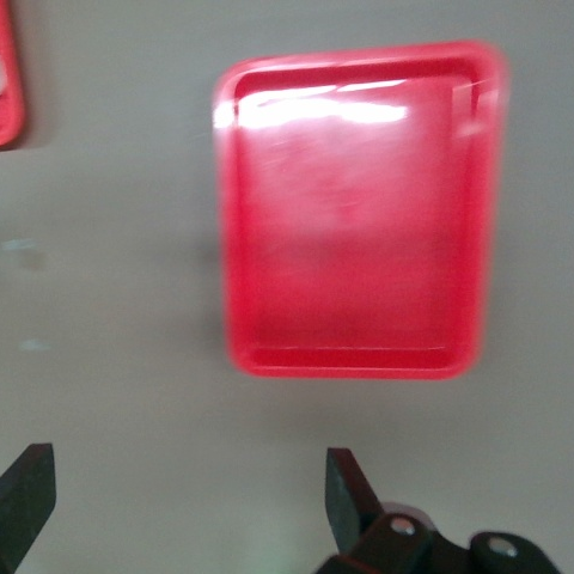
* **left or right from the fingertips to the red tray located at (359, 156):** right
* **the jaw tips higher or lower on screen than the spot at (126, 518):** higher
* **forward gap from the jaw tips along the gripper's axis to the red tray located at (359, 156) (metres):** 0.331
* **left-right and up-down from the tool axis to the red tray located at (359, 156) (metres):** right: 0.152 and up: 0.159
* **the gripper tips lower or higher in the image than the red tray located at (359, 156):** lower
